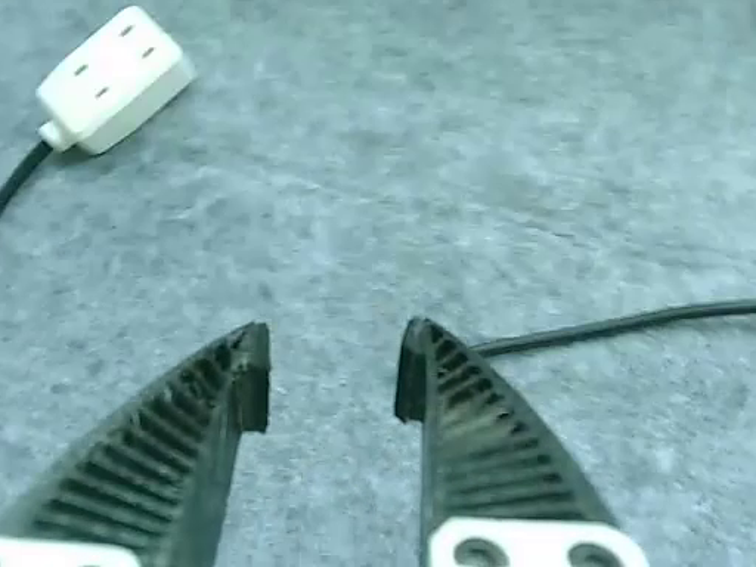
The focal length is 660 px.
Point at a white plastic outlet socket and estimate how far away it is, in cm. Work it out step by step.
Position in the image: (115, 80)
Edge pixels: (46, 141), (168, 35)
Apparent size = sqrt((168 - 46)^2 + (141 - 35)^2) = 162 px
Real size ≈ 5.7 cm
Depth = focal length * real size / apparent size = 660 * 5.7 / 162 = 23.2 cm
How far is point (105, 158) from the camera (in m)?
0.24
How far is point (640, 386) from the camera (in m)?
0.21
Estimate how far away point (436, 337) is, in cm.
12.1
